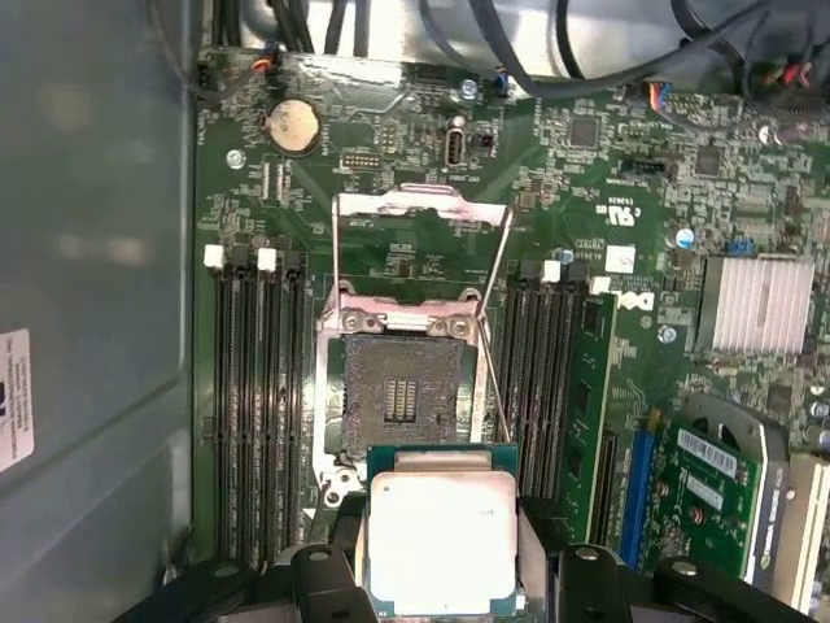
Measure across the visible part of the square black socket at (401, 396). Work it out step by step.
Actual size ≈ 4.9 cm
Endpoints: (346, 395), (456, 397)
Apparent size = √((456 − 346)² + (397 − 395)²) = 110 px
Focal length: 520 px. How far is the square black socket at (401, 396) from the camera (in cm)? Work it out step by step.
Distance = focal length × actual size / apparent size = 520 × 4.9 / 110 = 23.2 cm
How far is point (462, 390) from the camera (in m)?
0.231
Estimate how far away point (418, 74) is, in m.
0.213
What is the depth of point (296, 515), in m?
0.234
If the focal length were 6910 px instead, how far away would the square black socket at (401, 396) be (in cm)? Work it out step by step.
Distance = focal length × actual size / apparent size = 6910 × 4.9 / 110 = 307.8 cm
